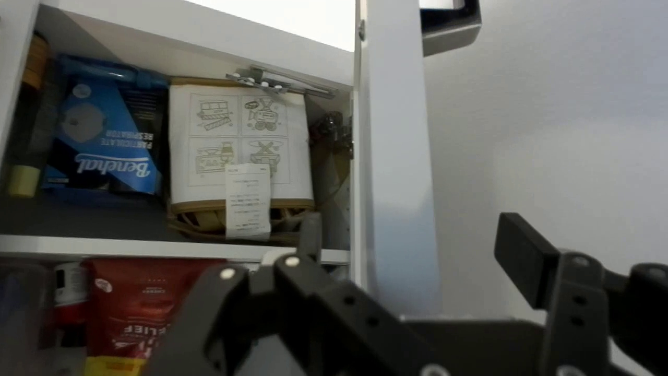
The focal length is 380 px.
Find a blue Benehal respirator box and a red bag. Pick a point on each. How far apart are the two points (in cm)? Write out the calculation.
Blue Benehal respirator box: pixel (105, 163), depth ~ 50.4 cm
Red bag: pixel (140, 286), depth ~ 45.3 cm
Difference across the image ~ 16.5 cm
Depth difference = 50.4 - 45.3 = 5.1 cm
Straight-line distance = sqrt(difference across the image**2 + depth difference**2) = sqrt(16.5**2 + 5.1**2) = 17.3 cm
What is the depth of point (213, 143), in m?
0.501
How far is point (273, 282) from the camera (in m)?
0.116
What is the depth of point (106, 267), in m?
0.445
